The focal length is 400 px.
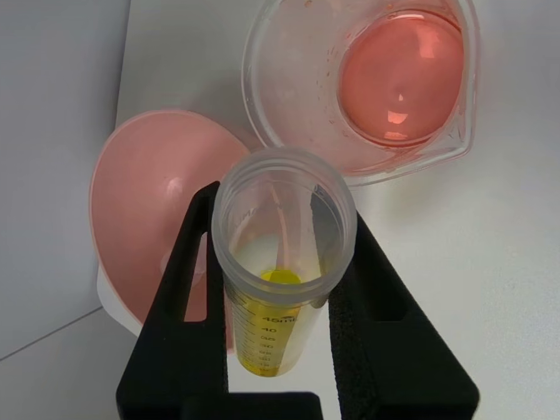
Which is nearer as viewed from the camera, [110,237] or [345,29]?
[345,29]

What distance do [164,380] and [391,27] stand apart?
221 millimetres

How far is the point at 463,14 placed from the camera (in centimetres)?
21.4

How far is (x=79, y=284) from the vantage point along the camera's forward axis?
1.226 ft

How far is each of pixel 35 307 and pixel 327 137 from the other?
0.289 metres

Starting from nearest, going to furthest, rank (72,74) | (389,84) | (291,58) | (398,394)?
1. (398,394)
2. (291,58)
3. (389,84)
4. (72,74)

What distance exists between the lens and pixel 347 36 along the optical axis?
0.233 metres

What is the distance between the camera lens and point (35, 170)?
28.3cm

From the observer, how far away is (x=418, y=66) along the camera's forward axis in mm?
227

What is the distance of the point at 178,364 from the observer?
0.223 ft

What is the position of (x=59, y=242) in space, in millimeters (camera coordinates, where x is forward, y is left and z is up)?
(330, 191, -28)

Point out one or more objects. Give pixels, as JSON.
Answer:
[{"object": "beaker", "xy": [290, 84]}, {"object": "tube", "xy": [278, 265]}]

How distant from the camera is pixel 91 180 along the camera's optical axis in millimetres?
255

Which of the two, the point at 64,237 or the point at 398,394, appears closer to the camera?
the point at 398,394

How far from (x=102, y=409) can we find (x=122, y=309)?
0.667 ft

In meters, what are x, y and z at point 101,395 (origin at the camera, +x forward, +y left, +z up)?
(0.484, 0.226, -0.235)

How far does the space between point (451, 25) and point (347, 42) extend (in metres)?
0.053

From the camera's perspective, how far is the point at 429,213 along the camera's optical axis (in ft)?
0.810
